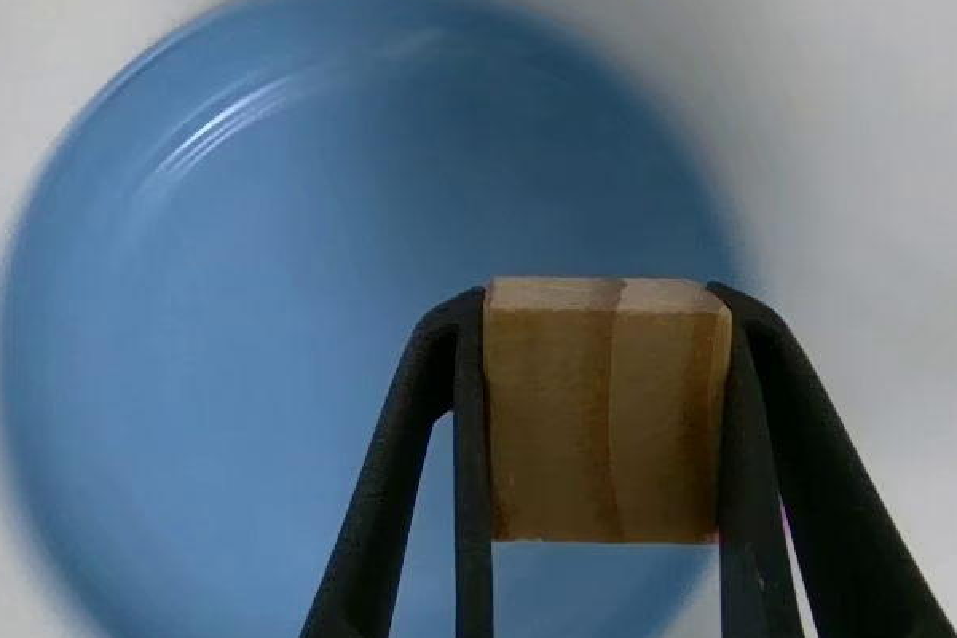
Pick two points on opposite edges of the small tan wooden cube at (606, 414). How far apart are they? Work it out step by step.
Actual size ≈ 3.0 cm
Edges: (605, 543), (609, 279)
Apparent size = √((609 − 605)² + (543 − 279)²) = 264 px
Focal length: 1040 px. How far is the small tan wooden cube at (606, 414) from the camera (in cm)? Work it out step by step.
Distance from the camera = focal length × actual size / apparent size = 1040 × 3.0 / 264 = 11.8 cm
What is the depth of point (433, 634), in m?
0.28
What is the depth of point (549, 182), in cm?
27.7
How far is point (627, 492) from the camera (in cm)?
11.8
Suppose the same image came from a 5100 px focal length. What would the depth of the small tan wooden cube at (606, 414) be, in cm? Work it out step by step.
Distance from the camera = focal length × actual size / apparent size = 5100 × 3.0 / 264 = 58.0 cm
